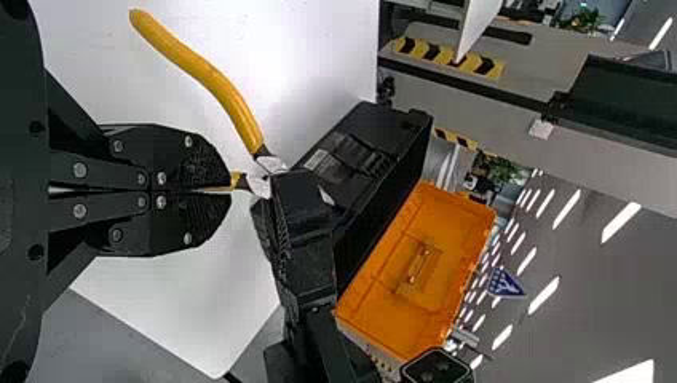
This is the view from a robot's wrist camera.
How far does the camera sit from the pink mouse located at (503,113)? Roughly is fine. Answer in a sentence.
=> I can't answer that: there isn't a pink mouse in the photo.
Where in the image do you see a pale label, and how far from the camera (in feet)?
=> (316,158), 2 ft
